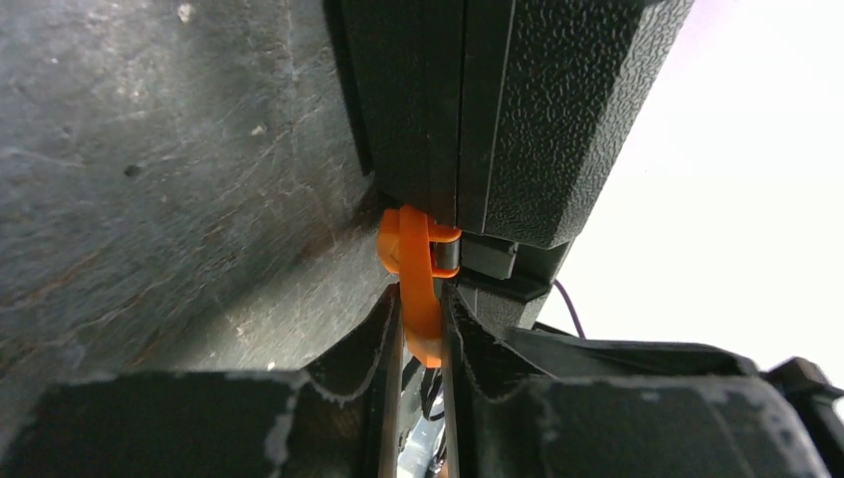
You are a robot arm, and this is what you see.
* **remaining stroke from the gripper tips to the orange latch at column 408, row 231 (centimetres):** 0.7
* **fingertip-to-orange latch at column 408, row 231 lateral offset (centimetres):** left: 0.4
